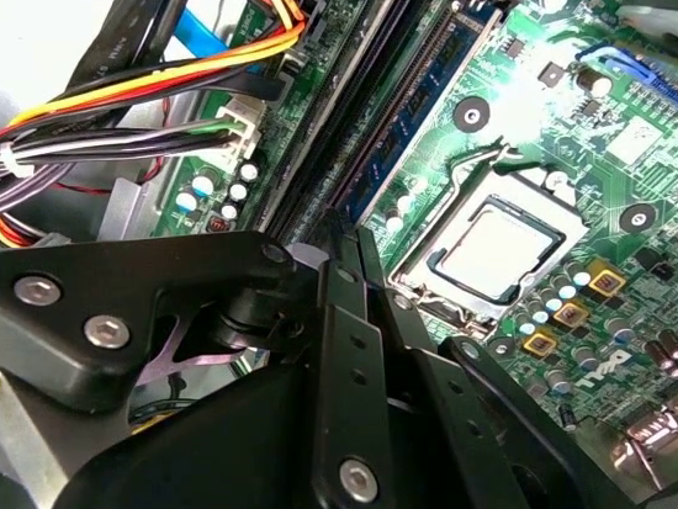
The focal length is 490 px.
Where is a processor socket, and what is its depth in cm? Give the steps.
Location: (508, 227)
Edge pixels: (426, 310), (545, 170)
Apparent size = sqrt((545 - 426)^2 + (310 - 170)^2) = 184 px
Real size: about 7.0 cm
Depth = focal length * real size / apparent size = 490 * 7.0 / 184 = 18.6 cm
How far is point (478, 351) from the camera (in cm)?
12.7
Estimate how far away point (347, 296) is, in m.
0.116
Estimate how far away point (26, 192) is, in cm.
13.7
